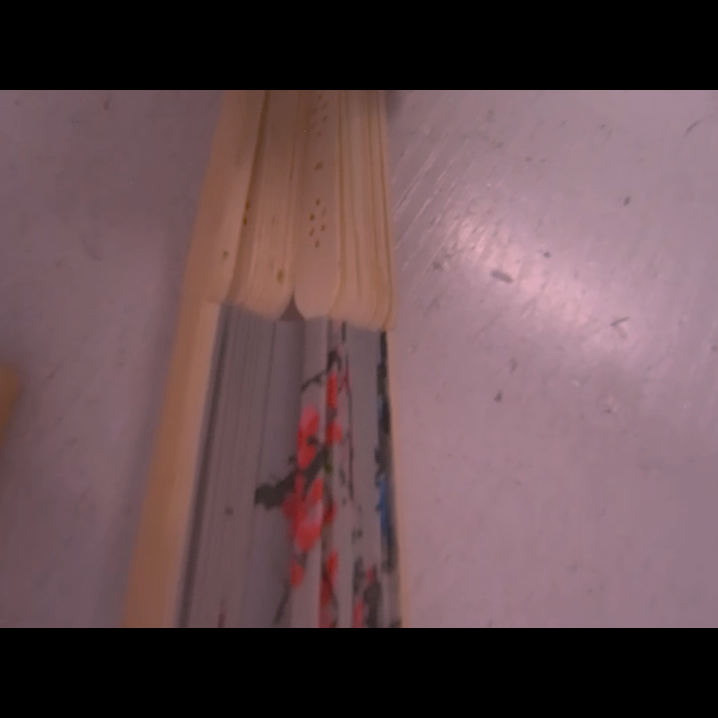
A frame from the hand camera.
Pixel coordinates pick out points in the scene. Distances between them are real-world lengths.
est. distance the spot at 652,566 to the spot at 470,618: 31 millimetres.
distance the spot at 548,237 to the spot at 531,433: 34 millimetres.
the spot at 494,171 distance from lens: 95 millimetres.
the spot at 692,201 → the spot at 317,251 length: 73 millimetres.
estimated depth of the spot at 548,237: 92 millimetres.
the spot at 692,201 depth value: 93 millimetres.
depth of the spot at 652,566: 81 millimetres.
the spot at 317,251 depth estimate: 82 millimetres.
